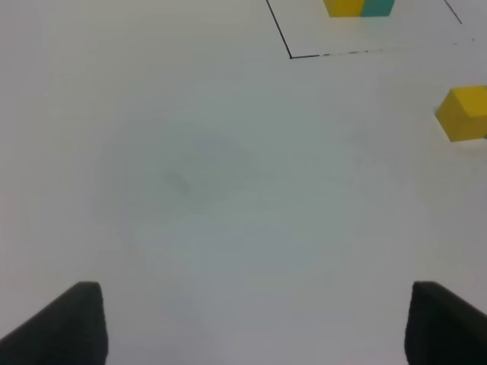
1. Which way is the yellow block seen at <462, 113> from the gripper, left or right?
Right
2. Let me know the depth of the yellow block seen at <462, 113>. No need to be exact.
439 millimeters
